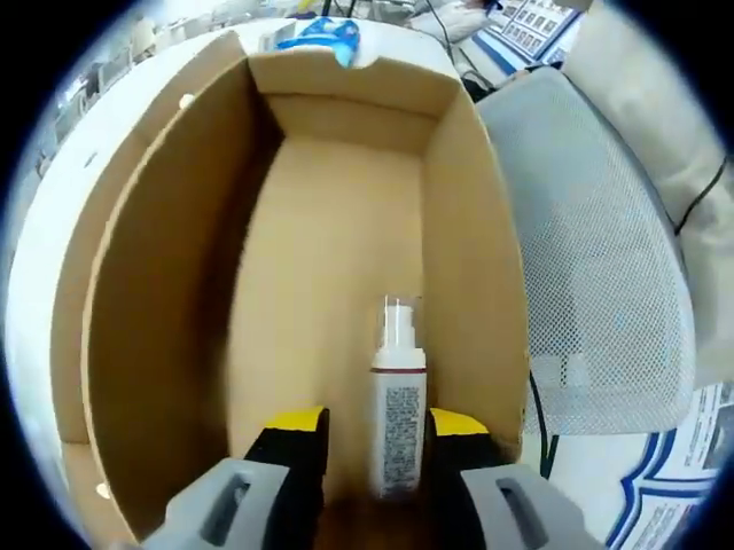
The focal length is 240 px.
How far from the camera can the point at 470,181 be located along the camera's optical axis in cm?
11.1

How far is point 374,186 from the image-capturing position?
6.60 inches

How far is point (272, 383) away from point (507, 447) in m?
0.122

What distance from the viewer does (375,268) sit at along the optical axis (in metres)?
0.153

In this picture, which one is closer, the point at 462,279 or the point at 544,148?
the point at 462,279

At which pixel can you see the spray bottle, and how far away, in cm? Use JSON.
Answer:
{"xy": [396, 414], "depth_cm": 10.6}

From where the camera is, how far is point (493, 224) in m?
0.093

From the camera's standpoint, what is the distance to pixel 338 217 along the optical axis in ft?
0.510

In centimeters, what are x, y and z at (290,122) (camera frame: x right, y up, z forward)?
(-7.2, 14.6, 15.0)

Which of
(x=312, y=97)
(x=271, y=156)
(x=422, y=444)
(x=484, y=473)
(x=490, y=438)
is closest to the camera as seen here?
(x=484, y=473)

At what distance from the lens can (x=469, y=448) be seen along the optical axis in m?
0.069

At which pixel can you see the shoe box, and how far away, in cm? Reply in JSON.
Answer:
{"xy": [172, 287], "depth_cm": 8.8}

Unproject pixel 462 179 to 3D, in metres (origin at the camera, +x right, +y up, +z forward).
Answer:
(0.048, 0.068, 0.119)

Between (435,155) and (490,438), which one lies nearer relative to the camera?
(490,438)

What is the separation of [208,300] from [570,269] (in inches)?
11.62

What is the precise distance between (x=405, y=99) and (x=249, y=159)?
0.410 ft

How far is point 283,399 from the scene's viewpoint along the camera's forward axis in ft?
0.405

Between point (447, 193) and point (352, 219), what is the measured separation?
0.065 metres

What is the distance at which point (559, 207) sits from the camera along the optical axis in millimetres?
192
